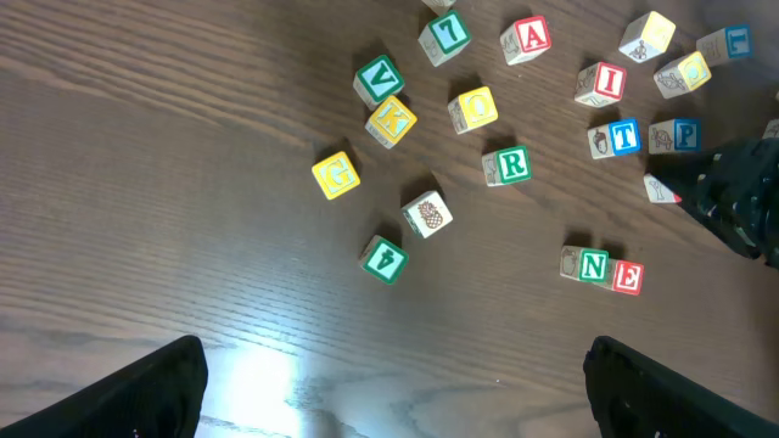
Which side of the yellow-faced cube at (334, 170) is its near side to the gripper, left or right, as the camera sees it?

Right.

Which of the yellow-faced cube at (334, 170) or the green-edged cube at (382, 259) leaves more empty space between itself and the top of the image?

The green-edged cube.

